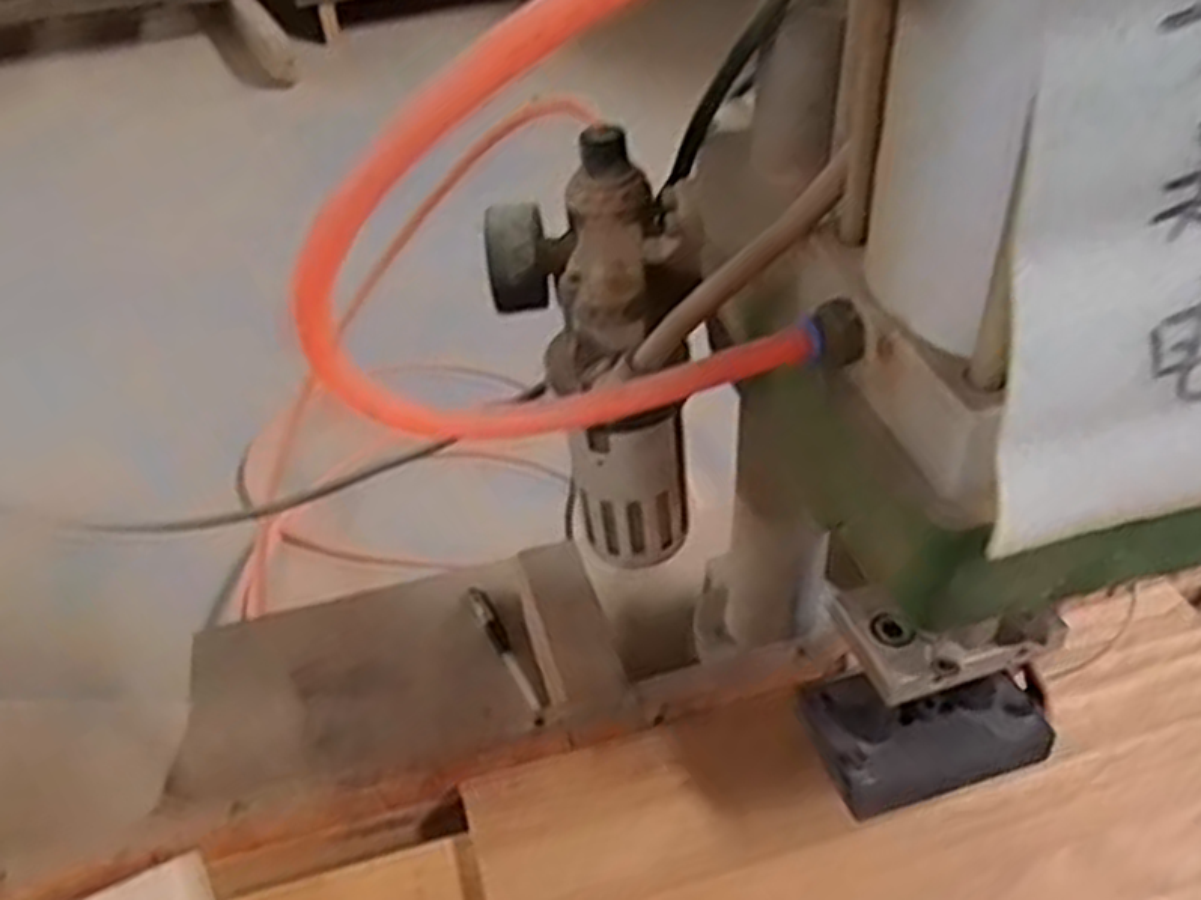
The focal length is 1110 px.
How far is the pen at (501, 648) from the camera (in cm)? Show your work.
Edge pixels: (472, 586), (542, 724)
True span across the view ~ 10.7 cm
Span in the image = sqrt((542 - 472)**2 + (724 - 586)**2) = 155 px
Depth = focal length * true span / span in the image = 1110 * 10.7 / 155 = 76.6 cm
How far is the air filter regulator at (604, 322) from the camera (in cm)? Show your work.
Edge pixels: (528, 203), (666, 561)
True span across the view ~ 17.8 cm
Span in the image = sqrt((666 - 528)**2 + (561 - 203)**2) = 384 px
Depth = focal length * true span / span in the image = 1110 * 17.8 / 384 = 51.5 cm
